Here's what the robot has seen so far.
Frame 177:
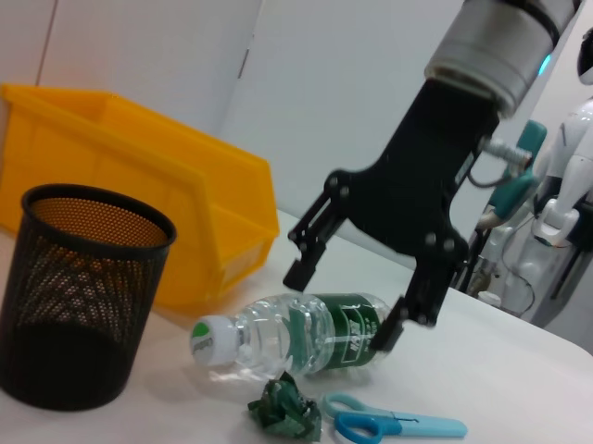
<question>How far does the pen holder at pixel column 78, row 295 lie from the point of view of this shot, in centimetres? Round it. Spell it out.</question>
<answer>Thirty centimetres.</answer>
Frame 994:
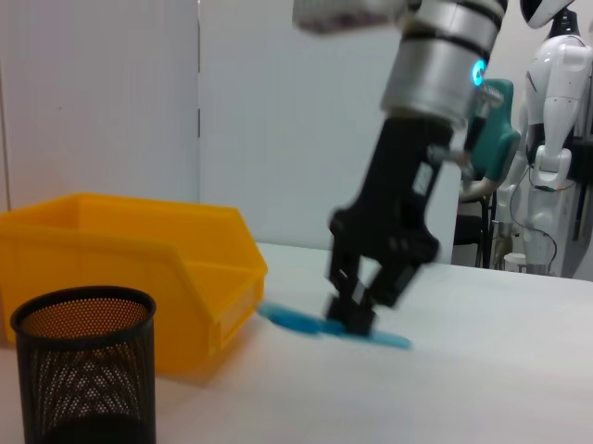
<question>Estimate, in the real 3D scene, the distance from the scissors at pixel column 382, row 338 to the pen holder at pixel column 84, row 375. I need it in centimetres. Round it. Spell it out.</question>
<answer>Thirty-two centimetres.</answer>
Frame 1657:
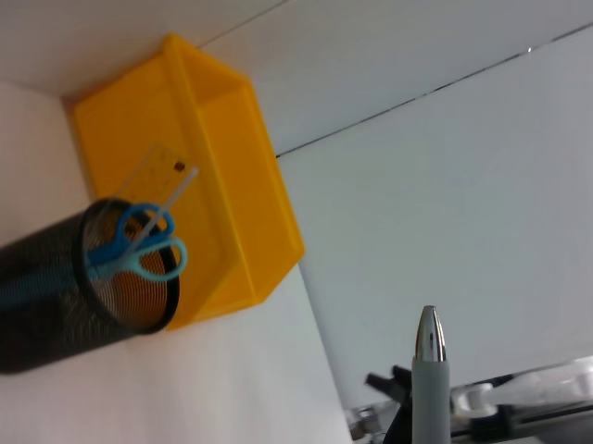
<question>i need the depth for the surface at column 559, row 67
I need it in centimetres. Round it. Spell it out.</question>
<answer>Seventy-four centimetres.</answer>
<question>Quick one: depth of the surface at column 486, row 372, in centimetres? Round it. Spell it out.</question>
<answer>Seventy-seven centimetres.</answer>
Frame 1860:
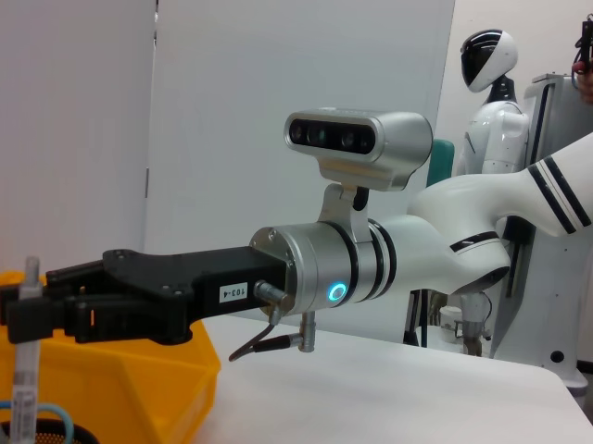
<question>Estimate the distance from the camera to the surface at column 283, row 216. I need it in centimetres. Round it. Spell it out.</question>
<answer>Eighty-one centimetres.</answer>
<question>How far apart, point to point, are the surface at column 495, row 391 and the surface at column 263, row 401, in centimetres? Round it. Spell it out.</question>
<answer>Twenty-eight centimetres.</answer>
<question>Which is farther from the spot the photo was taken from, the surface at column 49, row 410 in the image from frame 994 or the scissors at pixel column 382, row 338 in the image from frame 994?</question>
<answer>The scissors at pixel column 382, row 338 in the image from frame 994.</answer>
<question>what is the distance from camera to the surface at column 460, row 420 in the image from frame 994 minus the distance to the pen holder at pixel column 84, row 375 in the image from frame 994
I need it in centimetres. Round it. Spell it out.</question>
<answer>Eleven centimetres.</answer>
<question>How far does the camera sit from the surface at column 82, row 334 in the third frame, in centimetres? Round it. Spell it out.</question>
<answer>Thirty-two centimetres.</answer>
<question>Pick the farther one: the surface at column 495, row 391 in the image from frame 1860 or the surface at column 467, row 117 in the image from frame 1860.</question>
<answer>The surface at column 467, row 117 in the image from frame 1860.</answer>
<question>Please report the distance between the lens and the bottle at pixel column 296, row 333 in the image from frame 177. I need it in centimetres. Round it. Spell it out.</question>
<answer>Forty centimetres.</answer>
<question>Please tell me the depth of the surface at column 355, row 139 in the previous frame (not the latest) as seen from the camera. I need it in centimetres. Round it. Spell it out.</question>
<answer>Eighty-four centimetres.</answer>
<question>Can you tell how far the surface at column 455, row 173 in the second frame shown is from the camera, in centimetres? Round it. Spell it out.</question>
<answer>Eighty centimetres.</answer>
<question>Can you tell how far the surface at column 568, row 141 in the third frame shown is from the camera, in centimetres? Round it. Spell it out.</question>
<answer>Seventy-three centimetres.</answer>
